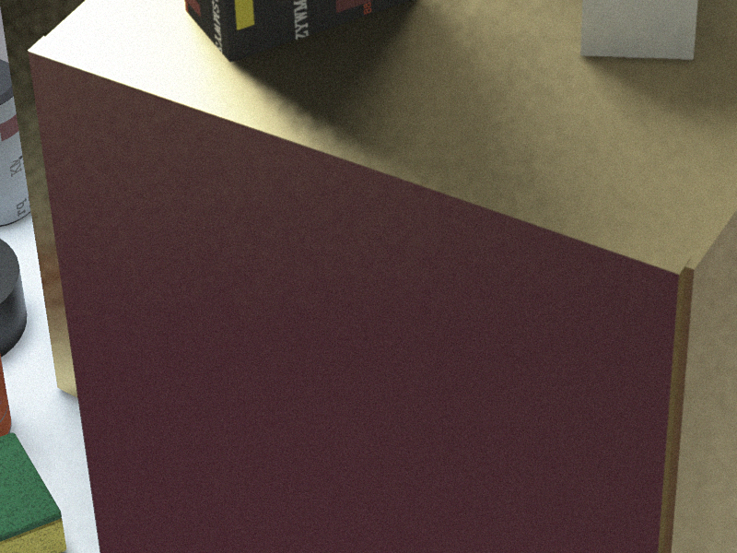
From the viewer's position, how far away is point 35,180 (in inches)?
66.06

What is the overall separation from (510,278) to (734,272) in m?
0.086

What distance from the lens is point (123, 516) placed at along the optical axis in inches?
46.85

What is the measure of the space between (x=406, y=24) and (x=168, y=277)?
0.486 ft

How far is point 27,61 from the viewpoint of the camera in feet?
5.271

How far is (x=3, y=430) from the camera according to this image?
1.765 metres

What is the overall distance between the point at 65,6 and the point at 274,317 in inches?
22.05

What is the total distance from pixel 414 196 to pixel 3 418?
0.860 meters

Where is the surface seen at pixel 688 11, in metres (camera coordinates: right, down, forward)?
(0.126, -0.104, 0.988)

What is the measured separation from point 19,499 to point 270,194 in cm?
73.6

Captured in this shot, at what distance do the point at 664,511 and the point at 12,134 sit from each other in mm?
1004

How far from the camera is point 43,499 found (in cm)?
168.2

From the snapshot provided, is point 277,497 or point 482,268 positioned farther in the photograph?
point 277,497

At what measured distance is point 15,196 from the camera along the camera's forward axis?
6.352ft

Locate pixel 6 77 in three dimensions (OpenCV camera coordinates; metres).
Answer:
(-0.272, -0.149, 1.893)

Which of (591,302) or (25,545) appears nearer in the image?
(591,302)

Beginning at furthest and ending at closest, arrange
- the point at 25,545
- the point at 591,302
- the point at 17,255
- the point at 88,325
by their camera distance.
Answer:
1. the point at 17,255
2. the point at 25,545
3. the point at 88,325
4. the point at 591,302

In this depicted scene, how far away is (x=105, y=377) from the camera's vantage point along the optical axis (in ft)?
3.705

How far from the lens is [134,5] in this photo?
1.042m

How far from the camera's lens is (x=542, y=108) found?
98.3 centimetres

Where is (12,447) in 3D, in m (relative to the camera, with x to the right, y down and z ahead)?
(-0.243, 0.117, 1.719)

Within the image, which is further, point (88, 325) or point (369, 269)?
point (88, 325)

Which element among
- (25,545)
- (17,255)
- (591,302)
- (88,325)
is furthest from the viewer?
(17,255)
